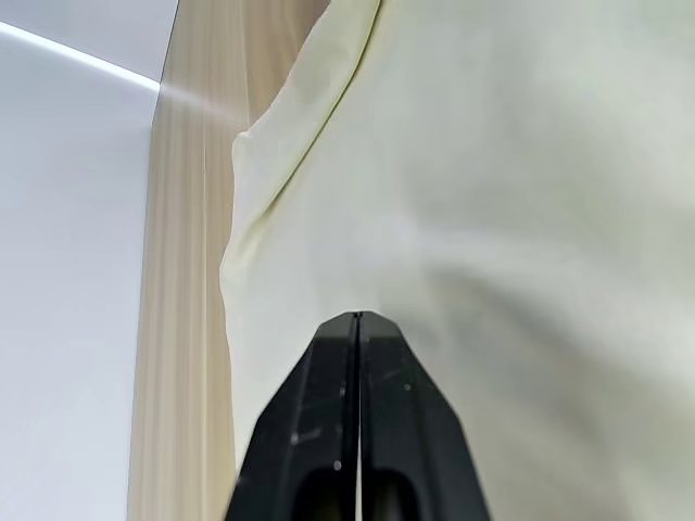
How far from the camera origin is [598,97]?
7.7 cm

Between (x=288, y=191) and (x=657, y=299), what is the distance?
17.9cm

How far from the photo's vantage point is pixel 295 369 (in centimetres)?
6.8

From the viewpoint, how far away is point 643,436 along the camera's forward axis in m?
0.067

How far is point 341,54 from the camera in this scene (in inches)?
6.21

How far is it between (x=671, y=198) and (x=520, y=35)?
6.1 cm

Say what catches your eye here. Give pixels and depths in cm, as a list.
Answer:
- cloth (520, 217): 8.9 cm

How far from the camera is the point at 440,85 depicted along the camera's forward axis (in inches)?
4.52

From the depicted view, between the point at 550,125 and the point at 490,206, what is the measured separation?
24 millimetres

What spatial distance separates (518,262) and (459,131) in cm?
4.8

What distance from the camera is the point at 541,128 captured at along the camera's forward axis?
88 mm

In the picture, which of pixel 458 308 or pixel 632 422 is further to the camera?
pixel 458 308

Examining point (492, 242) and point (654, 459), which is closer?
point (654, 459)

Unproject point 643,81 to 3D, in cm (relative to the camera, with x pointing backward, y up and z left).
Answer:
(-7.4, 4.6, -6.6)

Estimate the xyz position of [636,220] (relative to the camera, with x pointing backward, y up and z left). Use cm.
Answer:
(-7.1, 1.4, -6.2)

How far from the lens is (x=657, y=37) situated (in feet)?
0.245

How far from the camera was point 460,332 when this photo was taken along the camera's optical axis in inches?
3.84
